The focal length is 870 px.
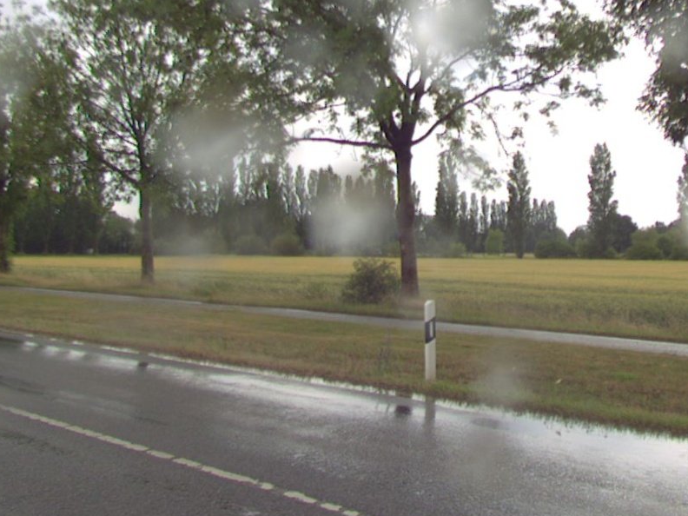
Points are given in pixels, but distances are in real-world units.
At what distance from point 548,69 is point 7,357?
14.0 m

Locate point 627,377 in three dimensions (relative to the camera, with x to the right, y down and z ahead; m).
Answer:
(3.47, 1.42, 10.37)

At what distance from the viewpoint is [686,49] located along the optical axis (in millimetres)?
11441

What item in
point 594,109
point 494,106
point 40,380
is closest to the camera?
point 40,380

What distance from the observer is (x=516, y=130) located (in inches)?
938

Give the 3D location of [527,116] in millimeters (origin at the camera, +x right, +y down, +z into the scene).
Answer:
(5394, -4000, 24811)

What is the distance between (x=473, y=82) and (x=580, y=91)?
3.15m

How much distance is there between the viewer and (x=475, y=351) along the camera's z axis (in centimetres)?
1339

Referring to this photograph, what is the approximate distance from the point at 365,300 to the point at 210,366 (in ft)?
43.2

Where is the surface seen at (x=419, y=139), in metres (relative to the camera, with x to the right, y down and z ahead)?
(2.06, -3.09, 22.98)

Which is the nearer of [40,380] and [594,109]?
[40,380]

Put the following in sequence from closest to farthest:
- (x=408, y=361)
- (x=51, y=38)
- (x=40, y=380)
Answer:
(x=40, y=380) → (x=408, y=361) → (x=51, y=38)

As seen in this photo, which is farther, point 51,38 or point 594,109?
point 51,38

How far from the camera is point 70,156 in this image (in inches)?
1203

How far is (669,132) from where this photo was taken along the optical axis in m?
15.2

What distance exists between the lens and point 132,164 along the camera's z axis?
33592 millimetres

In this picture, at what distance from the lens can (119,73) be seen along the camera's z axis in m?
31.5

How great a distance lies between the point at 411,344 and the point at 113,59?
2155cm

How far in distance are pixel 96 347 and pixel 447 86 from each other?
13.9m

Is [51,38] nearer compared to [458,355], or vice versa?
[458,355]

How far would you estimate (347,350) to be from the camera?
544 inches

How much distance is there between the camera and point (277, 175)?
27534mm

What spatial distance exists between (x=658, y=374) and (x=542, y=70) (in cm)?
1484
